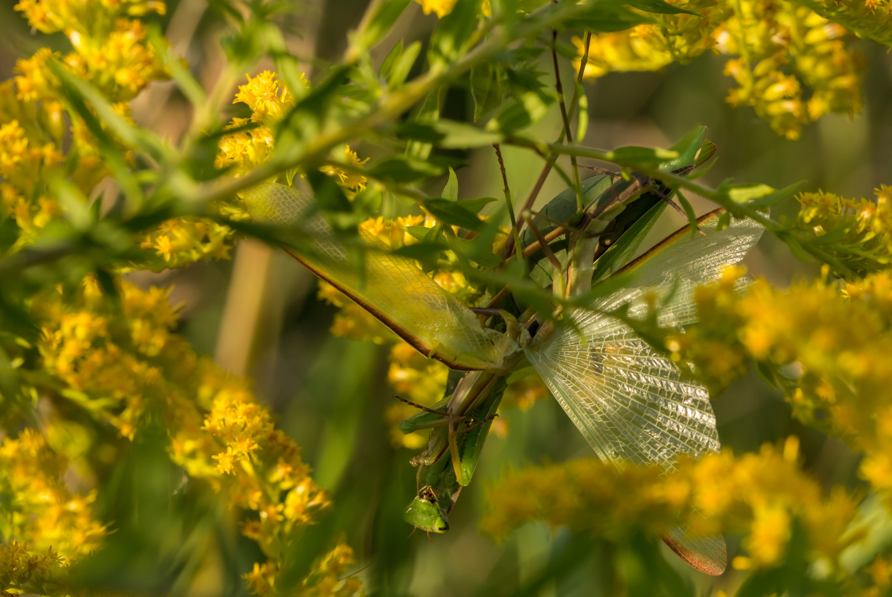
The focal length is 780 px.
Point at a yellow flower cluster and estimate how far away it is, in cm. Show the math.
Position in the image: (682, 501)
Endpoints: (490, 493), (856, 509)
Size in pixels = √((856 − 490)² + (509 − 493)²) = 366 px
Actual size ≈ 5.6 cm
Depth = focal length × actual size / size in pixels = 780 × 5.6 / 366 = 11.9 cm
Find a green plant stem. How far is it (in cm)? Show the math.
Position in the image: (708, 194)
Endpoints: (518, 143), (853, 272)
Size in pixels = √((853 − 518)² + (272 − 143)²) = 359 px
Actual size ≈ 5.7 cm
Depth = focal length × actual size / size in pixels = 780 × 5.7 / 359 = 12.4 cm
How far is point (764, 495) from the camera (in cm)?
11.4
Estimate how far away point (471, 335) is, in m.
0.16
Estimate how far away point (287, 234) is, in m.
0.10
